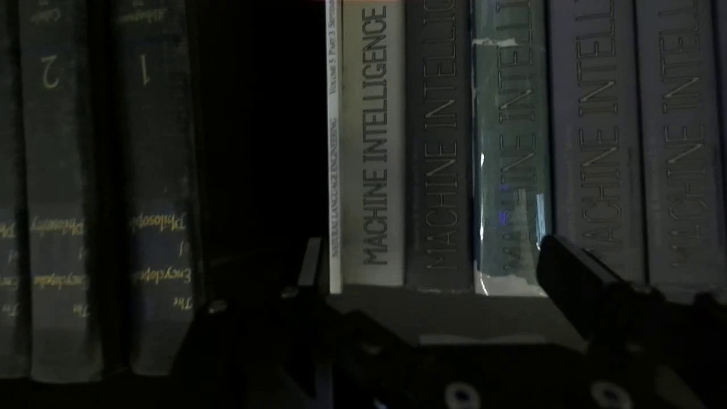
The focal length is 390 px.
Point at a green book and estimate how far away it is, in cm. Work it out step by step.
Pixel: (510, 153)
Edges: (477, 146), (549, 144)
Apparent size = √((549 − 477)² + (146 − 144)²) = 72 px
True size ≈ 3.9 cm
Distance from the camera = focal length × true size / apparent size = 390 × 3.9 / 72 = 21.1 cm
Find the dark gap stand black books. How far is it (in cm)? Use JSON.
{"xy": [161, 142], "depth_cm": 19.8}
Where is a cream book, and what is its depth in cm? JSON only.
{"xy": [371, 142], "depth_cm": 24.2}
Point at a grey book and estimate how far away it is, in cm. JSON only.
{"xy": [596, 142], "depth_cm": 20.9}
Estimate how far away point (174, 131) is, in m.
0.198
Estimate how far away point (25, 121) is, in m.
0.202
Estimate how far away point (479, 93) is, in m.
0.224
